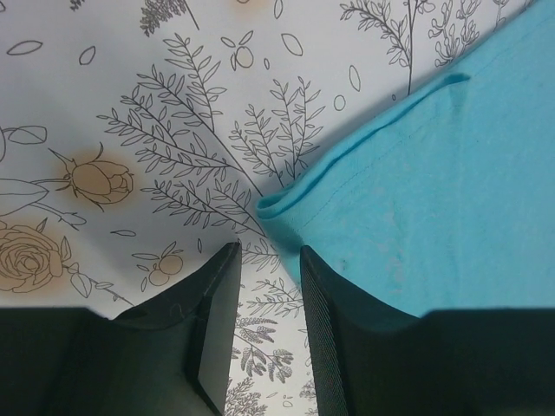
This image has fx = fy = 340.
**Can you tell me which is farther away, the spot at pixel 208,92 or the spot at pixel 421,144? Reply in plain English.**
The spot at pixel 421,144, it's more distant.

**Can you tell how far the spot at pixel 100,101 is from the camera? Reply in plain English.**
The spot at pixel 100,101 sits about 105 mm away.

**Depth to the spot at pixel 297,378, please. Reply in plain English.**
217 mm.

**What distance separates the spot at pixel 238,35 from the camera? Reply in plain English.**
I'd say 113 mm.

